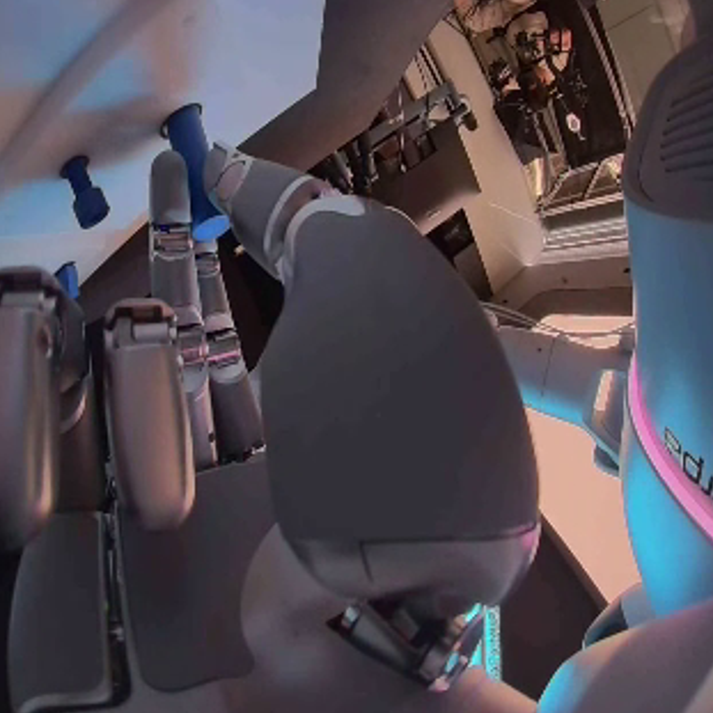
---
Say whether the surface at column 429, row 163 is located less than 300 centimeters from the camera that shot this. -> Yes.
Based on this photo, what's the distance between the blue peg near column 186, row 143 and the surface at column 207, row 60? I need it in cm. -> 2.9
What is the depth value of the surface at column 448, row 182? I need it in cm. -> 139.9
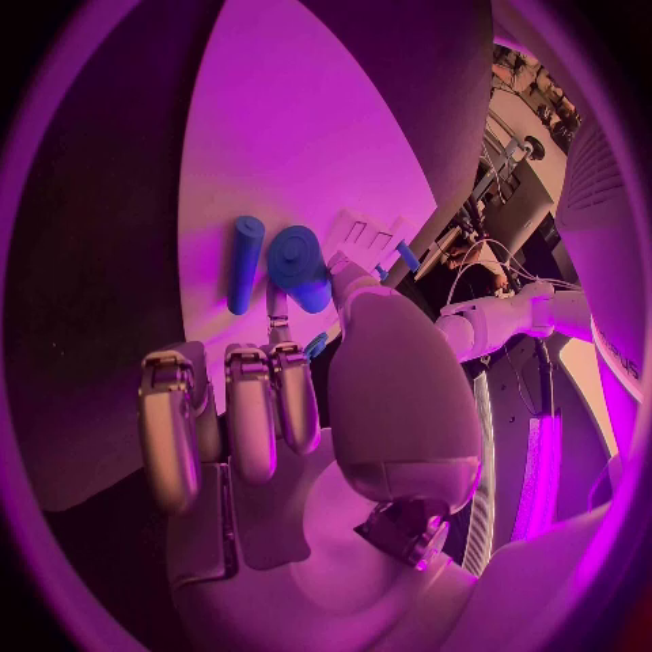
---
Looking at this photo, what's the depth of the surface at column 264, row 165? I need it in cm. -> 6.8
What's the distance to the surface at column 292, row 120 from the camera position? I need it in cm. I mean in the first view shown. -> 24.8
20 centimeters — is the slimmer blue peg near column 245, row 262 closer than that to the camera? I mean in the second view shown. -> Yes.
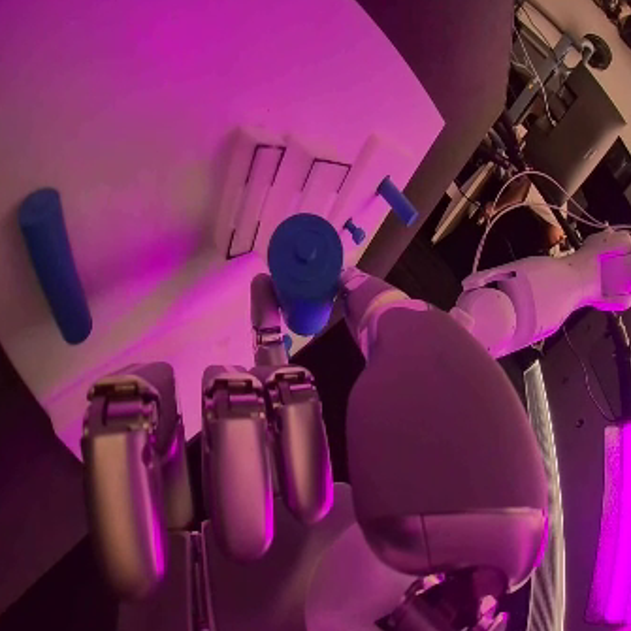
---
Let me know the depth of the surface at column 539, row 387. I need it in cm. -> 222.6
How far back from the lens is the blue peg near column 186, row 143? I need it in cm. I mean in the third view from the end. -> 9.8
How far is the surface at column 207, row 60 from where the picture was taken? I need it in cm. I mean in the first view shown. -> 8.3
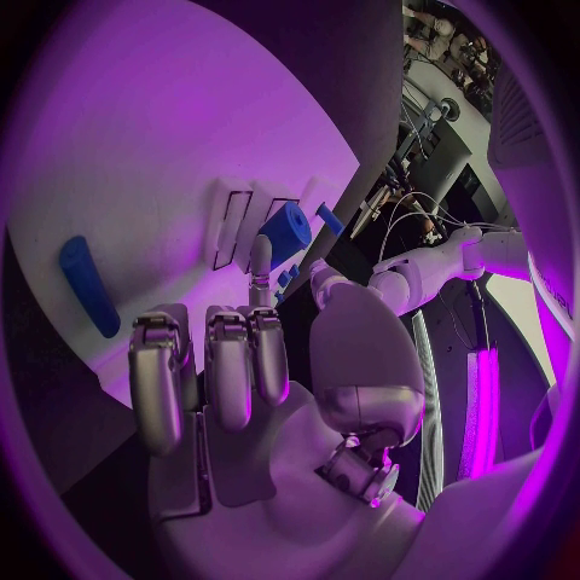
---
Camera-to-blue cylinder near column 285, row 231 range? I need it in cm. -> 11.2
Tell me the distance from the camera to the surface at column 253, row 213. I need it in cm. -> 11.0
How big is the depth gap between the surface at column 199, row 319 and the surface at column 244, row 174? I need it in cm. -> 7.5
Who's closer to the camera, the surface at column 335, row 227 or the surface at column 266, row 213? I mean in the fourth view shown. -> surface at column 266, row 213
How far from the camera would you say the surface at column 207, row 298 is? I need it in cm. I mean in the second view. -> 10.0
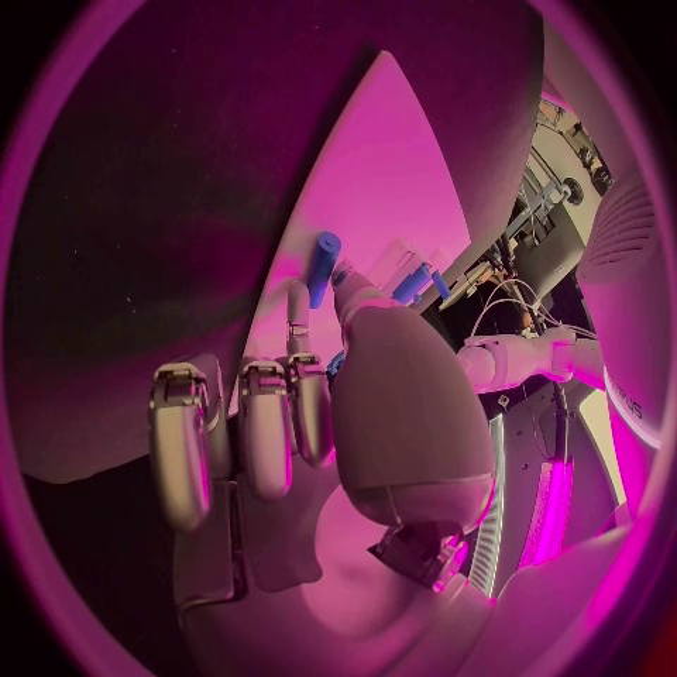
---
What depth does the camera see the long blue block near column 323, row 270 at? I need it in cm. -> 12.0
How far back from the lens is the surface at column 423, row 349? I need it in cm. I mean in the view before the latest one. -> 209.1
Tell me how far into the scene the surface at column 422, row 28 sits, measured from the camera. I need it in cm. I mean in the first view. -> 23.1
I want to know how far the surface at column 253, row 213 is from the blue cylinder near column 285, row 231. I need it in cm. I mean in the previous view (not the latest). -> 2.6
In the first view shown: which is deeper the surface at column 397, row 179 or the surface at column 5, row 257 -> surface at column 397, row 179
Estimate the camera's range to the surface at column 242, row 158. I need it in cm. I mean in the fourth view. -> 8.8
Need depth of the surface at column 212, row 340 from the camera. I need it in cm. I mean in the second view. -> 13.4
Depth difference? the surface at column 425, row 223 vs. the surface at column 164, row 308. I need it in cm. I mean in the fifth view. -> 8.0
